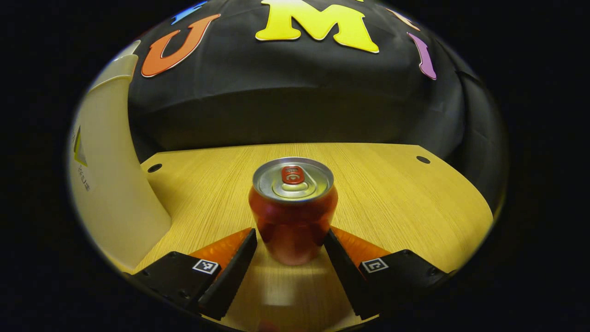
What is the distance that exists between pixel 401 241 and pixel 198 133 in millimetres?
538

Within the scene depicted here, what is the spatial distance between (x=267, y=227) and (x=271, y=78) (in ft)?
1.175

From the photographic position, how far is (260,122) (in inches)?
14.70

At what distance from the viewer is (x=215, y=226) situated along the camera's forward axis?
6.48 inches

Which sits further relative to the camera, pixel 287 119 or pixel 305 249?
pixel 287 119

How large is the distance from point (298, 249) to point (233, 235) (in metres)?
0.063

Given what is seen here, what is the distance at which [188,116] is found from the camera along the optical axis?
318 millimetres

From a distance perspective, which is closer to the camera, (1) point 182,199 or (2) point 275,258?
(2) point 275,258

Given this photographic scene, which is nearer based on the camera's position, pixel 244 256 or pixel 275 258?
pixel 244 256

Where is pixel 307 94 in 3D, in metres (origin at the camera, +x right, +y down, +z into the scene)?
(0.031, -0.217, 0.330)

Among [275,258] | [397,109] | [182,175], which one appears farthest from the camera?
[397,109]

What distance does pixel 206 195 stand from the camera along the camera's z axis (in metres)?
0.219

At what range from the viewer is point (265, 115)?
0.360 metres

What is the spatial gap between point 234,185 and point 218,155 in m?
0.166

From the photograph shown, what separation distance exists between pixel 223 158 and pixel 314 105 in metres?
0.282

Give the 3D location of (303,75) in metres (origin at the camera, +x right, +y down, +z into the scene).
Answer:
(0.020, -0.262, 0.295)

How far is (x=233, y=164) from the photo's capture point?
313mm

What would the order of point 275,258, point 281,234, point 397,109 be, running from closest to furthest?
1. point 281,234
2. point 275,258
3. point 397,109

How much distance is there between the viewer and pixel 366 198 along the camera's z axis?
0.208m

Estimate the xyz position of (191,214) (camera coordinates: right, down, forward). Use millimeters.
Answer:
(-160, 79, 177)

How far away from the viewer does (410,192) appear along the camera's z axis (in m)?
0.209

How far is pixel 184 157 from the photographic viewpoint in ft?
1.160

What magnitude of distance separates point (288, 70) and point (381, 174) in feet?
1.138
